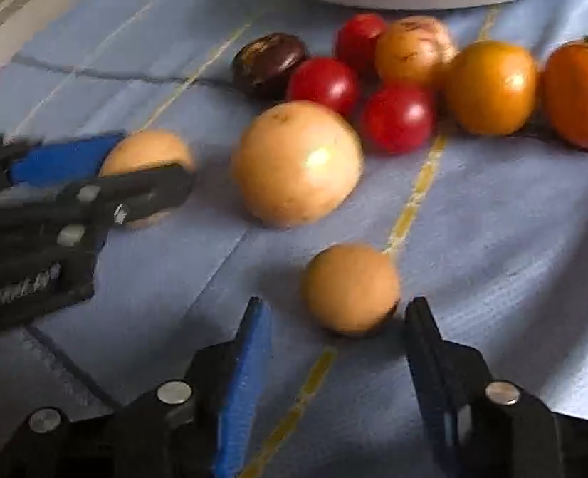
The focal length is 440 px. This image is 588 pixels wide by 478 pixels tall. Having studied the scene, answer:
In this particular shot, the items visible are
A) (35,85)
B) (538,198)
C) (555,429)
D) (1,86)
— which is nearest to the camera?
(555,429)

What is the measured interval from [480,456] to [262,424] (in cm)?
7.6

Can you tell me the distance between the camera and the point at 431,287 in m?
0.13

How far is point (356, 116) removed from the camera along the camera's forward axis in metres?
0.18

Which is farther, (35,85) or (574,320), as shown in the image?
(35,85)

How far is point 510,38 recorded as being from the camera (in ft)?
0.62

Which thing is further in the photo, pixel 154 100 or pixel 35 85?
pixel 35 85

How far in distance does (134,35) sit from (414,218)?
0.974 ft

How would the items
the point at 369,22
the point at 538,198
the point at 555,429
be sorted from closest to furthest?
1. the point at 555,429
2. the point at 538,198
3. the point at 369,22

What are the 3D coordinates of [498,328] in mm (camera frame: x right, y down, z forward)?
(60, 28, 118)

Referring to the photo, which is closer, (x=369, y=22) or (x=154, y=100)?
(x=369, y=22)

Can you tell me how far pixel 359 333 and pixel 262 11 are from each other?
0.24m

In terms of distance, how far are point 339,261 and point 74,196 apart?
0.08m

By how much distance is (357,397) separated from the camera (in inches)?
4.72

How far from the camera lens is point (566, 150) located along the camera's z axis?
14.5 centimetres

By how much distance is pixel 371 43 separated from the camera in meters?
0.18

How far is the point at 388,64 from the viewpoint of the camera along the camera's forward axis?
0.16 metres

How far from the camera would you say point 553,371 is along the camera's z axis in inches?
4.04

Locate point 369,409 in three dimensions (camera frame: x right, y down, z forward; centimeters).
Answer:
(2.0, 4.9, 11.7)

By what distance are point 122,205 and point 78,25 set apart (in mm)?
369

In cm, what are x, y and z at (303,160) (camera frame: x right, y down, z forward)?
(0.3, -2.5, 14.0)

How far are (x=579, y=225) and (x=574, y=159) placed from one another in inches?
1.23

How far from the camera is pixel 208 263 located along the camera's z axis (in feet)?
0.54
